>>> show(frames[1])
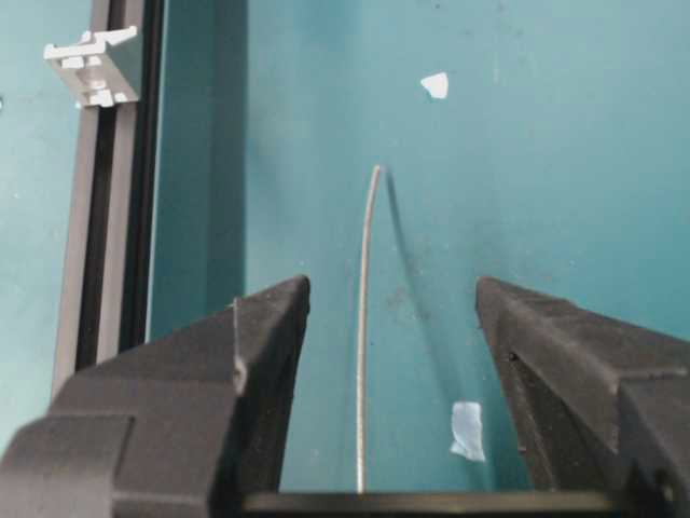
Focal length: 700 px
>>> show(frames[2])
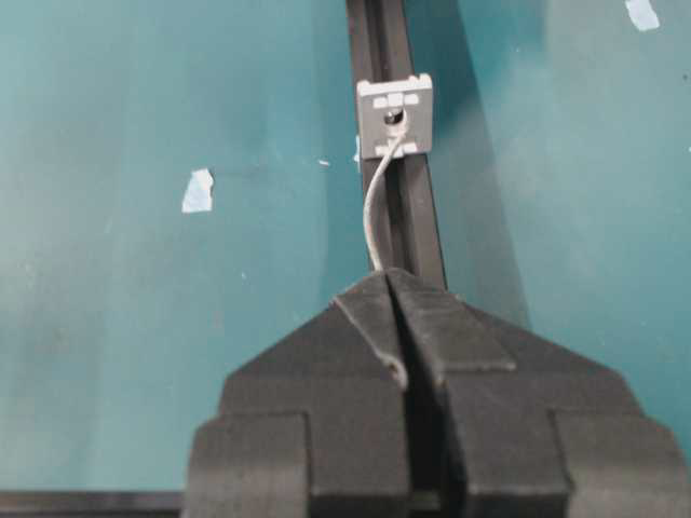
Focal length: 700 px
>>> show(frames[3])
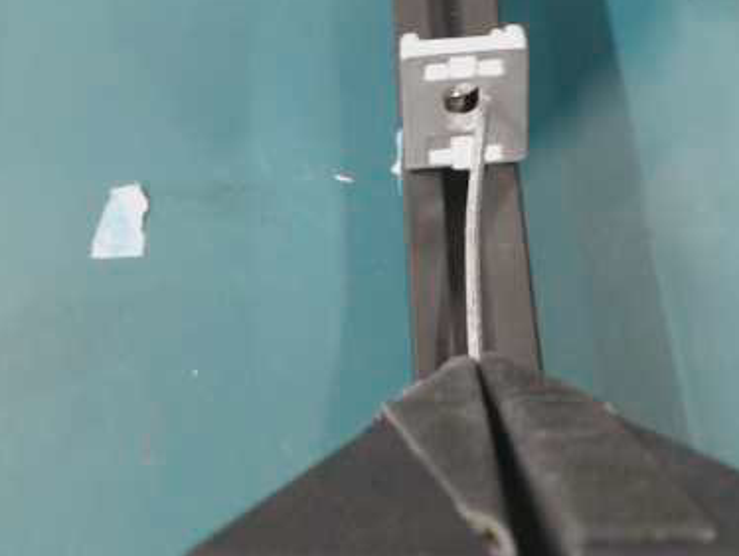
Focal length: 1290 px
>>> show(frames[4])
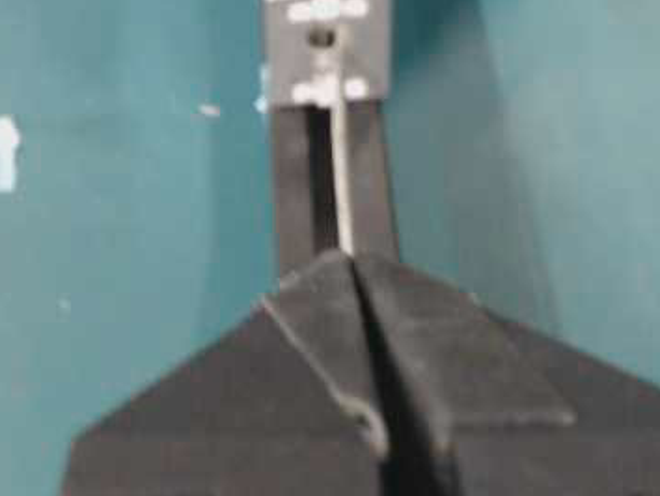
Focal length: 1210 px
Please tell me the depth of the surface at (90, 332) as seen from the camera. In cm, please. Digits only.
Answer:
22.1
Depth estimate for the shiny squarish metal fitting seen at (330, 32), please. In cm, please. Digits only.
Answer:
19.0
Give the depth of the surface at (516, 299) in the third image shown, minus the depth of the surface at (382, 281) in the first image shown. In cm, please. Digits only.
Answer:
-4.0
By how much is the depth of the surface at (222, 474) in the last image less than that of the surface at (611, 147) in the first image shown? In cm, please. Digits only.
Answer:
16.4
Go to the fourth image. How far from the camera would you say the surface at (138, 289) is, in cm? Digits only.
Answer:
22.6
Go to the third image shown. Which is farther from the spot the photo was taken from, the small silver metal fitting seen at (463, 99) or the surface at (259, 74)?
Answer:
surface at (259, 74)
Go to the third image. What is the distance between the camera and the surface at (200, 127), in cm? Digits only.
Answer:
27.1
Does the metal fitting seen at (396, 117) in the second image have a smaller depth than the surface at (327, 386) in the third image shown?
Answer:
Yes
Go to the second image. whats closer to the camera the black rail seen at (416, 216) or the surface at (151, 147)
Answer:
black rail seen at (416, 216)
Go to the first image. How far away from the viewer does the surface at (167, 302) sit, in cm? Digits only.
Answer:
24.3
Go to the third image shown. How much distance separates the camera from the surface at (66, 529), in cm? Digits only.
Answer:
21.9
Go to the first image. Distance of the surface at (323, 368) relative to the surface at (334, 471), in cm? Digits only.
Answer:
3.3
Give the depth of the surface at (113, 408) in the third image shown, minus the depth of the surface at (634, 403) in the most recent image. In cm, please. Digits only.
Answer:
14.0
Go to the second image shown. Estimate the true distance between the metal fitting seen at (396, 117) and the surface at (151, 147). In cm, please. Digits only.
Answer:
10.8
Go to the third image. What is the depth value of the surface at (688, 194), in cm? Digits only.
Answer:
25.2
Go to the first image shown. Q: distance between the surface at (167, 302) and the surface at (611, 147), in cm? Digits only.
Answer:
16.4
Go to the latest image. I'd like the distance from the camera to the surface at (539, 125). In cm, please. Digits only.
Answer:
24.6
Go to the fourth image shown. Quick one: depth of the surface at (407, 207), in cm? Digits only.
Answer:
23.6
